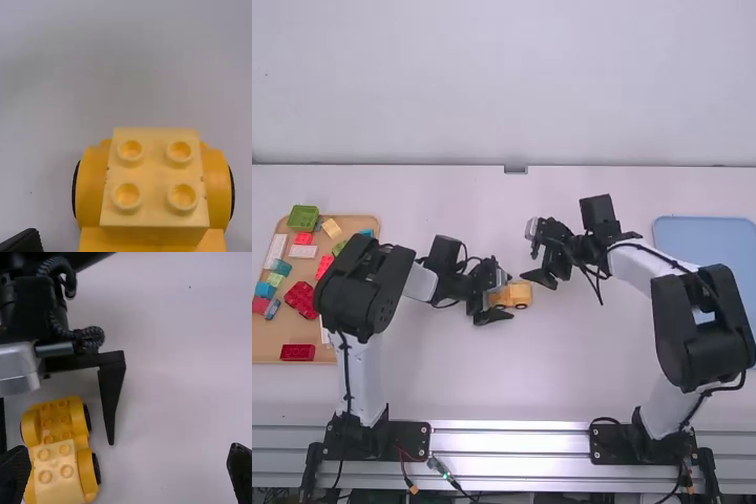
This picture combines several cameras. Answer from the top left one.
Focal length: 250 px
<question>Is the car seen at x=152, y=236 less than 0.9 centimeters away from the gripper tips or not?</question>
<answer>No</answer>
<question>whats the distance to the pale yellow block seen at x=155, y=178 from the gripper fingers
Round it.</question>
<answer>0.03 meters in a straight line.</answer>
